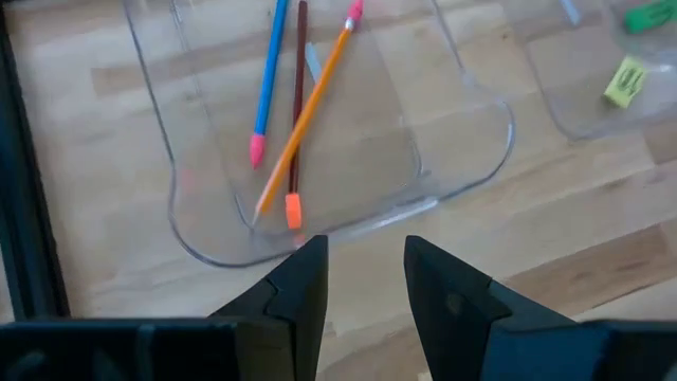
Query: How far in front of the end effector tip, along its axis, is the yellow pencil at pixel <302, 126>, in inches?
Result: 6.6 in
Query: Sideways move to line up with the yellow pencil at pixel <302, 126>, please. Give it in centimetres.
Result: 4.0 cm to the left
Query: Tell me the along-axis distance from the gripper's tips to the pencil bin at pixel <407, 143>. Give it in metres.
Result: 0.176 m
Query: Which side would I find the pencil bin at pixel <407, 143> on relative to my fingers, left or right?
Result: right
